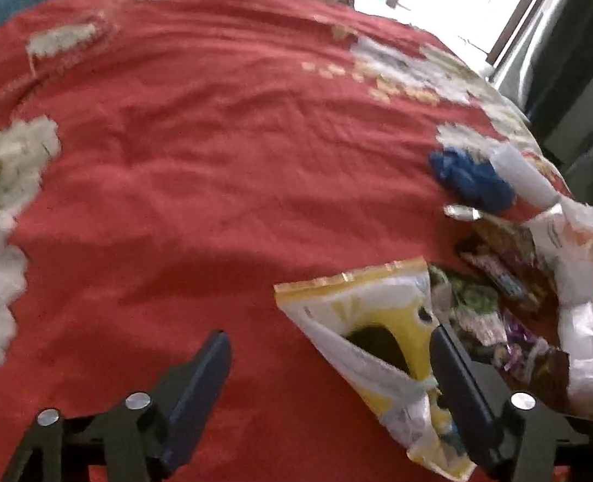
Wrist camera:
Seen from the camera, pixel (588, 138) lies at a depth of 1305 millimetres.
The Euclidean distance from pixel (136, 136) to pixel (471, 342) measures 244 millimetres.
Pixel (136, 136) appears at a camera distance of 211 millimetres.
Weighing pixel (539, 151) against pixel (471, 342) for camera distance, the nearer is pixel (471, 342).
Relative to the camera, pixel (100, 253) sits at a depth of 155 millimetres.
